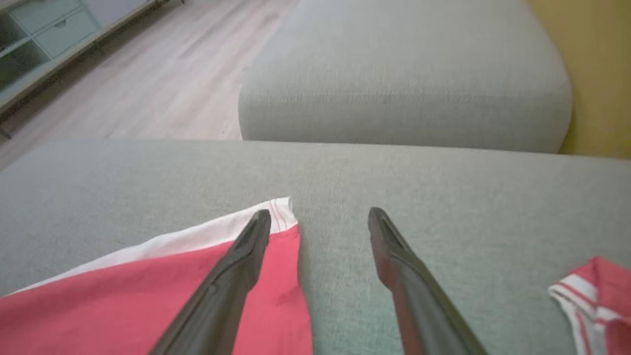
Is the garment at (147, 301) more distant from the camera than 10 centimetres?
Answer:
Yes
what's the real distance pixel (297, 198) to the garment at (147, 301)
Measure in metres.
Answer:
About 0.137 metres, straight-line.
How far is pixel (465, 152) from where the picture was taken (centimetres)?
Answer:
Approximately 24.9 centimetres.
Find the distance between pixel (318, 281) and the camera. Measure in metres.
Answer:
It's 0.171 metres away.
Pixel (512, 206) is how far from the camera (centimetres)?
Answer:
About 19.0 centimetres.
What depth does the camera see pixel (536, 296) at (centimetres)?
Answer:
Approximately 14.6 centimetres.
